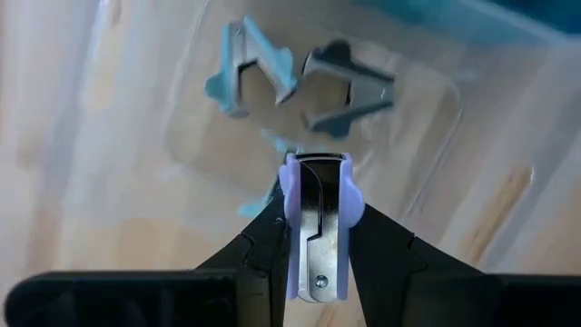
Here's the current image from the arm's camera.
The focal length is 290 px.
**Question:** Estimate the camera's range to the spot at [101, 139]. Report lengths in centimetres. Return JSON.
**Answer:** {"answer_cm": 21}

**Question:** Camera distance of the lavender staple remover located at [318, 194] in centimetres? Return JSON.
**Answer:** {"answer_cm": 9}

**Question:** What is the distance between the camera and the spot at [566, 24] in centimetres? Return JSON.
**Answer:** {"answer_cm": 17}

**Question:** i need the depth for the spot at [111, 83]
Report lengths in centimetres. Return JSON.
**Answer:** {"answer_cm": 20}

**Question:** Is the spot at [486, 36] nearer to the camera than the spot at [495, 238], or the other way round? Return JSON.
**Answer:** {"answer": "spot at [486, 36]"}

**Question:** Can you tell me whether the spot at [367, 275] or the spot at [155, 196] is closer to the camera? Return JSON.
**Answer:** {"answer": "spot at [367, 275]"}

